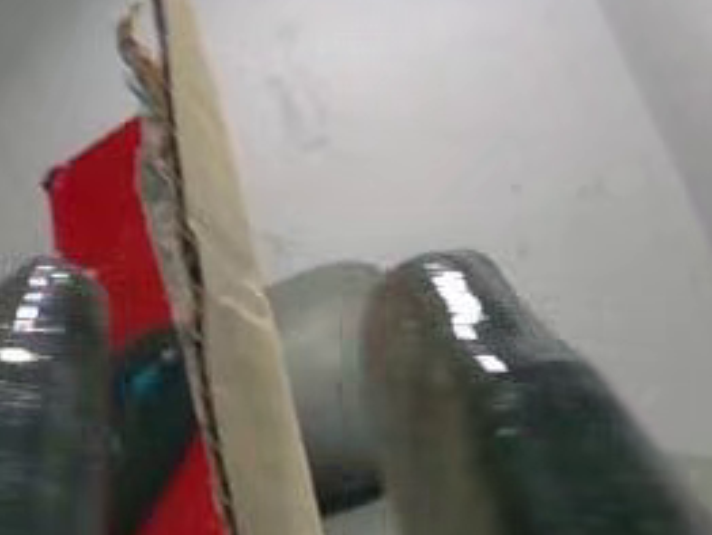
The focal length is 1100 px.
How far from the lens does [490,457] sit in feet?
0.233

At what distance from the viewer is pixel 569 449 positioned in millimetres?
70

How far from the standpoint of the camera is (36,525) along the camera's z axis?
0.062 meters

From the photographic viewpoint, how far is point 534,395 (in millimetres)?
75

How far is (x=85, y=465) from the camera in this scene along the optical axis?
7.0cm

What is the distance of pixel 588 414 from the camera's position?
7.2 centimetres

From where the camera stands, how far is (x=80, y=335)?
0.276 ft

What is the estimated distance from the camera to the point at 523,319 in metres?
0.086

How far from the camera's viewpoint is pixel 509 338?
0.268ft
